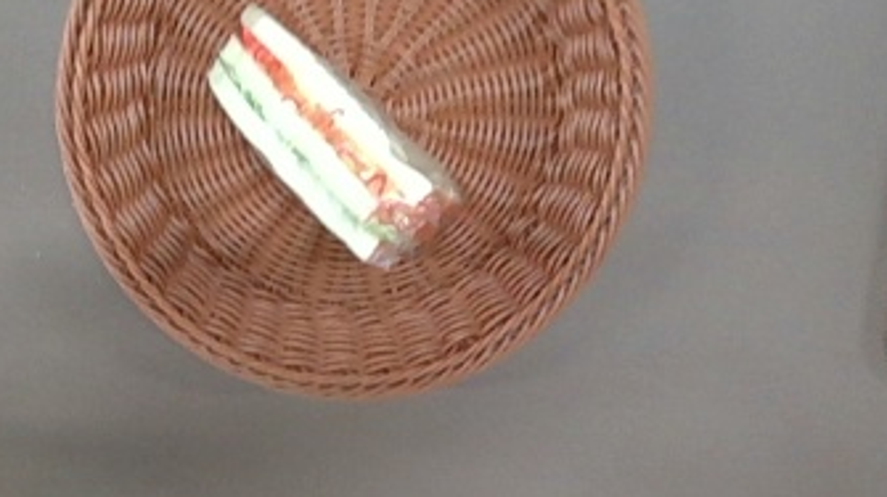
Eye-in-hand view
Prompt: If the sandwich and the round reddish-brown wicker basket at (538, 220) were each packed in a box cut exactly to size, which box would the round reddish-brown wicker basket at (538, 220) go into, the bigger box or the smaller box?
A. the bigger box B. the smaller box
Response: A

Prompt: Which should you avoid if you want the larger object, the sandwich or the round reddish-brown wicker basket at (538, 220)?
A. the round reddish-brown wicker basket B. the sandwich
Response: B

